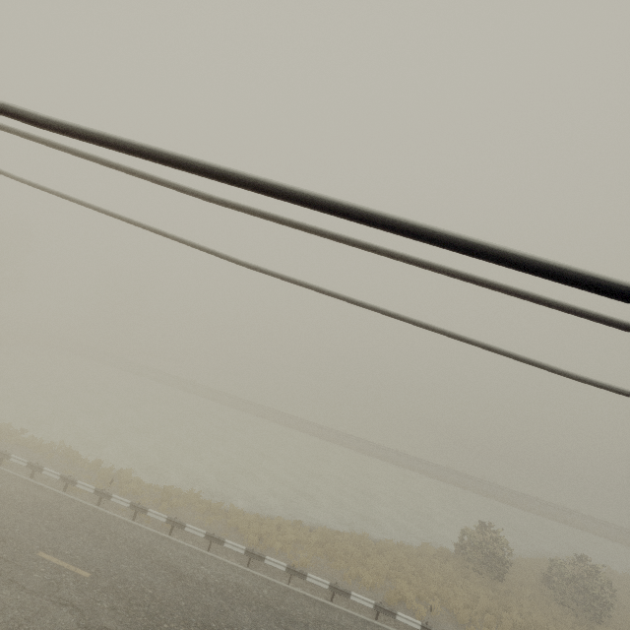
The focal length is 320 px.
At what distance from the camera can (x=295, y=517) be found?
20953 mm

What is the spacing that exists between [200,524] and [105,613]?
6.63 metres

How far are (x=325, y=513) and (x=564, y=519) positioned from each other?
34.1 metres

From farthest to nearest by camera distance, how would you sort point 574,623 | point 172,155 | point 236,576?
point 574,623 > point 236,576 > point 172,155

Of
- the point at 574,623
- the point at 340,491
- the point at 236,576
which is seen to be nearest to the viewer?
the point at 236,576

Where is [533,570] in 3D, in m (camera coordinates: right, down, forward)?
(15.64, 18.32, 22.59)

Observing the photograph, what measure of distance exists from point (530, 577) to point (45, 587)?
88.9 ft

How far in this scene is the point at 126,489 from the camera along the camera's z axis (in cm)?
1731

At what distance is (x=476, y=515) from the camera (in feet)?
104

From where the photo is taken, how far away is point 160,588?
11867mm

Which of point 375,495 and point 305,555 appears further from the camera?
point 375,495

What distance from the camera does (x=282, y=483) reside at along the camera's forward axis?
85.0ft

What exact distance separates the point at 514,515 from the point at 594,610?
18.7 metres

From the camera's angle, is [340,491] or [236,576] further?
[340,491]

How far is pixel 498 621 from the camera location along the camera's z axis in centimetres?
1633

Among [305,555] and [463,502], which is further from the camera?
[463,502]

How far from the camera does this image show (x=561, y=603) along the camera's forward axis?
1898cm
